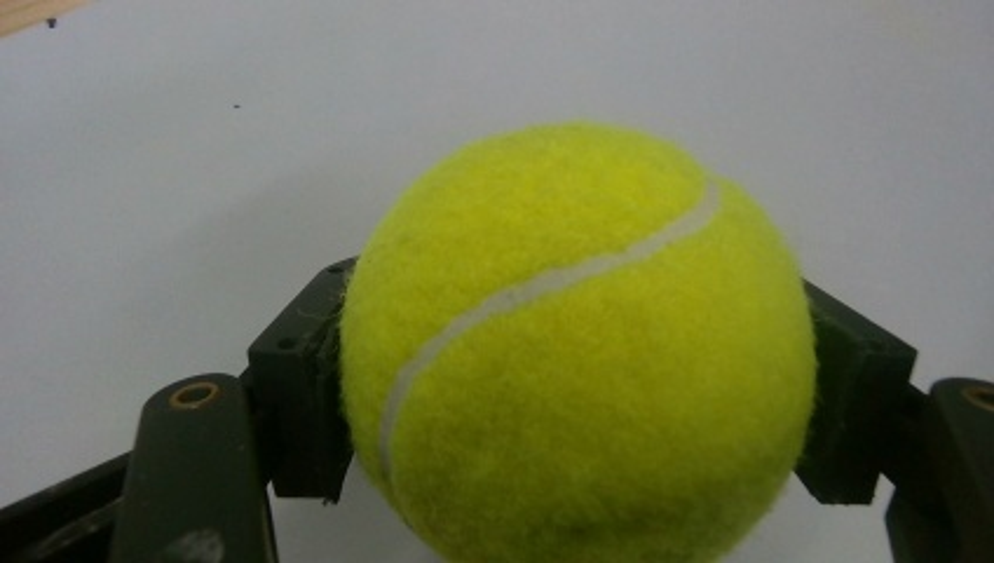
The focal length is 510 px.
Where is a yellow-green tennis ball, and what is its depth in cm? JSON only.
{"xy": [577, 346], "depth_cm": 5.6}
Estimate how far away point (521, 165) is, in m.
0.063
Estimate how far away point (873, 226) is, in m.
0.172
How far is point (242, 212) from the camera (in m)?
0.138
